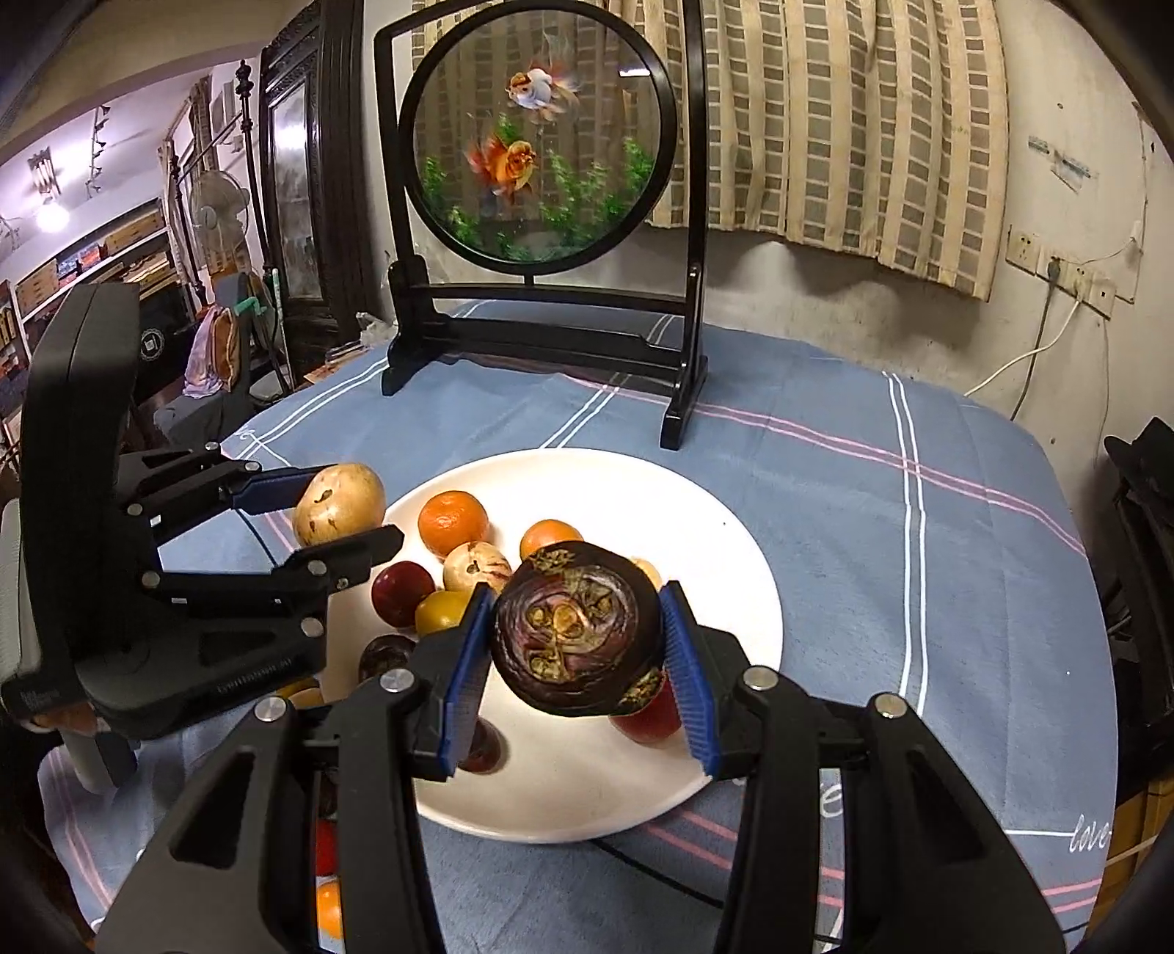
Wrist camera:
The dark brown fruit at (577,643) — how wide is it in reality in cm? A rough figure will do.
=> 4
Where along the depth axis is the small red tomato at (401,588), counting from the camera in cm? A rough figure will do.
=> 23
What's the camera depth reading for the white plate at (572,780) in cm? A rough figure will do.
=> 17
